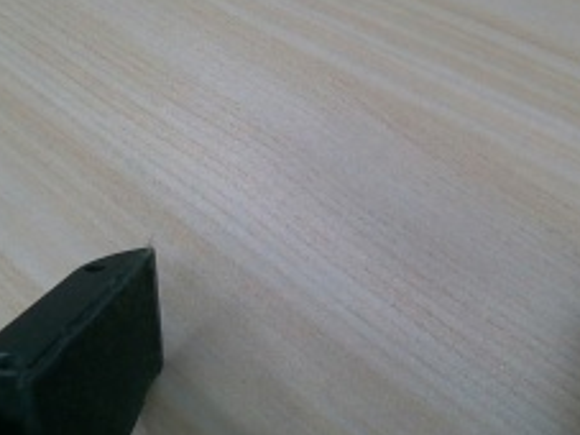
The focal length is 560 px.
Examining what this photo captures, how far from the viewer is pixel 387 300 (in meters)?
0.11

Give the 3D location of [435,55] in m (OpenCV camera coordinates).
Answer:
(0.037, -0.041, 0.137)

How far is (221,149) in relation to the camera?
12.7 centimetres

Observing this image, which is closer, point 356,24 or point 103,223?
point 103,223

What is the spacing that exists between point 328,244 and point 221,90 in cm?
4.9

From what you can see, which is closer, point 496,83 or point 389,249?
point 389,249

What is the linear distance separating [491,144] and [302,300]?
5.6cm

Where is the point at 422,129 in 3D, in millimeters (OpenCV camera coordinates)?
(31, -20, 126)

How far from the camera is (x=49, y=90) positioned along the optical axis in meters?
0.14

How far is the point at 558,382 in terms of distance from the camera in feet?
0.31

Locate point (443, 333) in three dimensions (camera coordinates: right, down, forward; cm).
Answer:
(2.9, 2.2, 10.2)

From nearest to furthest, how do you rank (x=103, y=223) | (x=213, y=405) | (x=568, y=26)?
(x=213, y=405) < (x=103, y=223) < (x=568, y=26)

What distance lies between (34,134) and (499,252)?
107 mm

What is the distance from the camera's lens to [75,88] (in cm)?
13.9

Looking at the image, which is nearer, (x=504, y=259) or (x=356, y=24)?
(x=504, y=259)

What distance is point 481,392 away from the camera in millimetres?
96

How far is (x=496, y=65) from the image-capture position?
0.441ft

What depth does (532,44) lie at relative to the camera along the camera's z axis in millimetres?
137

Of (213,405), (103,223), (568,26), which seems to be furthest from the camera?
(568,26)

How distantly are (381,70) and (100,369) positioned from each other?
0.10 meters

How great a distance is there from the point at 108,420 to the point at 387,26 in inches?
4.53

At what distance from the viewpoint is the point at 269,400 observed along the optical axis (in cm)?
9.8

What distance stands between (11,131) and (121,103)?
2.5 cm
